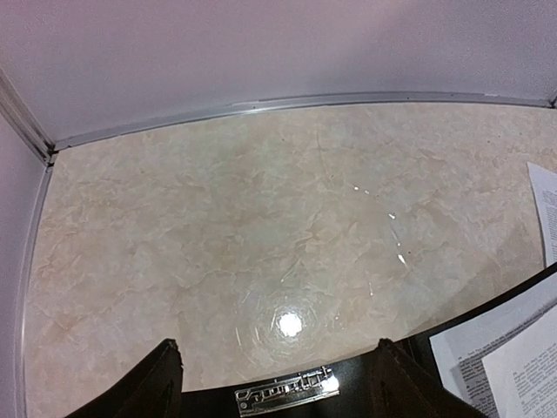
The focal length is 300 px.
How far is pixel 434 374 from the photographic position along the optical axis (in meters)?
0.24

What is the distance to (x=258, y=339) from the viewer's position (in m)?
0.28

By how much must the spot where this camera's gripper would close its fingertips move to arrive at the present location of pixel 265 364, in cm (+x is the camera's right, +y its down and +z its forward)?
(-1.0, 10.5, 17.2)

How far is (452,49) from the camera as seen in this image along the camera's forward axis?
15.64 inches

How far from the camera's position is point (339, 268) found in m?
0.31

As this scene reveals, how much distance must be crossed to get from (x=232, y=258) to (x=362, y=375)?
0.19 meters

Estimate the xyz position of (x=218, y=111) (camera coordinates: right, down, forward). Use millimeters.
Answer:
(-90, -144, 441)

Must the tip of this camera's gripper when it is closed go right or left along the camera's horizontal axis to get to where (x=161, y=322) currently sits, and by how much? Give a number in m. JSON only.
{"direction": "left", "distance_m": 0.123}

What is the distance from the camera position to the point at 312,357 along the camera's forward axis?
26.8 centimetres

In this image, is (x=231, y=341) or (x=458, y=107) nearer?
(x=231, y=341)

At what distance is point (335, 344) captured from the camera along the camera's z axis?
0.897 ft

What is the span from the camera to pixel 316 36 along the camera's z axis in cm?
37.1

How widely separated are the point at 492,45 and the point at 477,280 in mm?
419

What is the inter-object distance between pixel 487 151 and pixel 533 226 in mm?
145

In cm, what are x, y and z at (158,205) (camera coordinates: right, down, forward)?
(-14.9, 0.2, 35.6)

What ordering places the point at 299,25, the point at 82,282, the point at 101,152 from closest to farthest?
the point at 82,282, the point at 299,25, the point at 101,152

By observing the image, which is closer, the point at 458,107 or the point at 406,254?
the point at 406,254

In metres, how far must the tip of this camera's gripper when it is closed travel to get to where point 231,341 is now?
0.21

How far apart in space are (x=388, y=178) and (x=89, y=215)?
409 mm

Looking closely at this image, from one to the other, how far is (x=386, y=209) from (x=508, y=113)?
1.317ft

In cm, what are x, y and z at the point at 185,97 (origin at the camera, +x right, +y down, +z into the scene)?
(-14.1, -16.6, 42.8)

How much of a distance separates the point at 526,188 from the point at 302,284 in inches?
15.83

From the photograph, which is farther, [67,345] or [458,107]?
[458,107]

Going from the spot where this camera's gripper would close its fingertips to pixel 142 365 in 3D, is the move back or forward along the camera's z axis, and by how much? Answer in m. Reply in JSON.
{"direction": "back", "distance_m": 0.021}

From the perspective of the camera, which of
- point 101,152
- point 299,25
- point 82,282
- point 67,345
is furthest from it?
point 101,152

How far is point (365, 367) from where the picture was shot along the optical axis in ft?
0.83

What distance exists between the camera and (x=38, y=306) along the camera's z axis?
0.929 feet
